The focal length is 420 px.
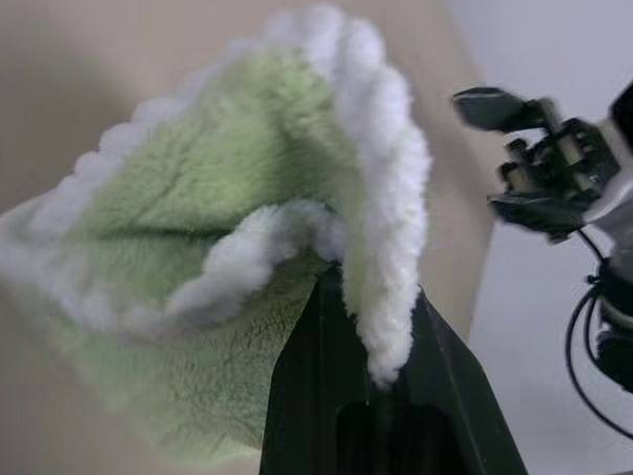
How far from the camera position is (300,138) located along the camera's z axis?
6.9 centimetres

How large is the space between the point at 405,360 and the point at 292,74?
0.05 metres

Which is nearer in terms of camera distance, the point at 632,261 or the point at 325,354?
the point at 325,354

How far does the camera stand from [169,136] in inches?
2.67

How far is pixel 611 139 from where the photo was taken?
250 millimetres

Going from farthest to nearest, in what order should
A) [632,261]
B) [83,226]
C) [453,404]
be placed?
[632,261] → [83,226] → [453,404]

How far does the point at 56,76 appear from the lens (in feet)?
0.53

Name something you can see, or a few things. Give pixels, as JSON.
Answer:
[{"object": "white edging", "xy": [387, 243]}]

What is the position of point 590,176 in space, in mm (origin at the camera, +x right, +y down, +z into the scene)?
(162, -37, 242)

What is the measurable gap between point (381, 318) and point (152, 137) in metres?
0.05

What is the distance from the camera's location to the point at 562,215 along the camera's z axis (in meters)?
0.24

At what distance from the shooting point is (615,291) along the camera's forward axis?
337 mm

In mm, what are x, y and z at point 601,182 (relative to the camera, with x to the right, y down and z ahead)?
(170, -33, 243)

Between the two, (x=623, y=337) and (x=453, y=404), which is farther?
(x=623, y=337)

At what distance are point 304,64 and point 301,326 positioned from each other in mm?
40

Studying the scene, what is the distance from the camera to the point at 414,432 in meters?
0.06

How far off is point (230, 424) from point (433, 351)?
63 millimetres

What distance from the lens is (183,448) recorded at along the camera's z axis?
4.49 inches
